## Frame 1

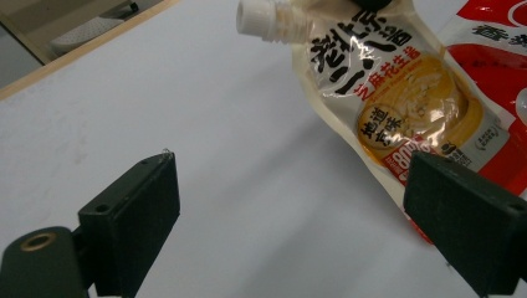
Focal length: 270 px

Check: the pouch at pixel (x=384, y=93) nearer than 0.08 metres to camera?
no
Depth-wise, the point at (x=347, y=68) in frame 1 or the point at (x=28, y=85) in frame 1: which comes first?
The point at (x=347, y=68) in frame 1, by the look of it.
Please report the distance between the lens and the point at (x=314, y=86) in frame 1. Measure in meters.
0.15 metres.
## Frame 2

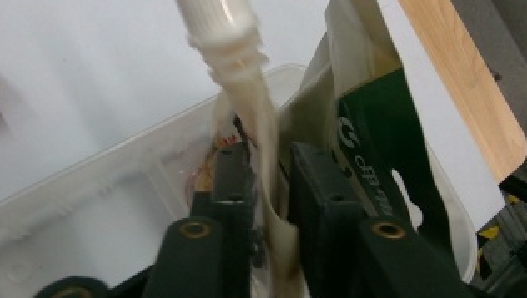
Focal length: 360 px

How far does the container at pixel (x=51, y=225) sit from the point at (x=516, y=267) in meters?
Approximately 1.35 metres.
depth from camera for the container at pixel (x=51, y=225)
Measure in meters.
0.20 metres, roughly.
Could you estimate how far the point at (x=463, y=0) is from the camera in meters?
It's 1.28 metres away.
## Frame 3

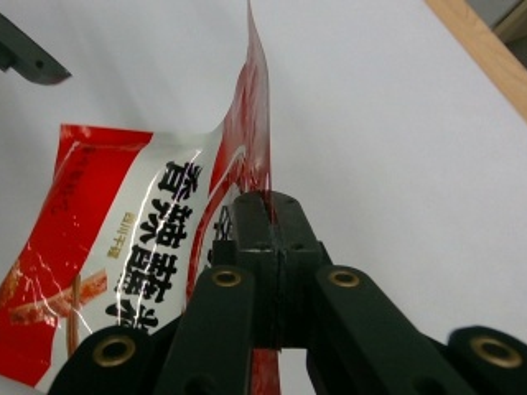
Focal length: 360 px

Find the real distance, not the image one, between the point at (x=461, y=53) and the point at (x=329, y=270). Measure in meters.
Looks like 0.38 metres.
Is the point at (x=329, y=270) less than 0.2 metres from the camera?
yes
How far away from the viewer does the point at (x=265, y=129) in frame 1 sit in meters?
Roughly 0.22 metres.
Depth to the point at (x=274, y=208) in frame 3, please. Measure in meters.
Around 0.12 metres.
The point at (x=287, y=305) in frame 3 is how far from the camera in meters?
Estimated at 0.08 metres.
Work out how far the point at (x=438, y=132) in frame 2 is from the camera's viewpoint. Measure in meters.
Around 0.32 metres.
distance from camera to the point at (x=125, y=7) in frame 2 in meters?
About 0.24 metres.
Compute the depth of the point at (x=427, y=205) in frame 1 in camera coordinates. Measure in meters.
About 0.08 metres.
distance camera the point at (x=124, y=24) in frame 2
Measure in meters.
It's 0.23 metres away.
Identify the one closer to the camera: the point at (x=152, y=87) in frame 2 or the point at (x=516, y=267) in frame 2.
The point at (x=152, y=87) in frame 2 is closest.
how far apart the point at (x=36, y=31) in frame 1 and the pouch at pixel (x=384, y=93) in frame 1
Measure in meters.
~1.42 metres
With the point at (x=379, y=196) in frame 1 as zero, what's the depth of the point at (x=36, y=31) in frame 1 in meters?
The point at (x=36, y=31) in frame 1 sits 0.91 metres further back.
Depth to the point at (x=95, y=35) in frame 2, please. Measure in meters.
About 0.23 metres from the camera.
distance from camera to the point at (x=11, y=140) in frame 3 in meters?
The camera is 0.22 metres from the point at (x=11, y=140) in frame 3.
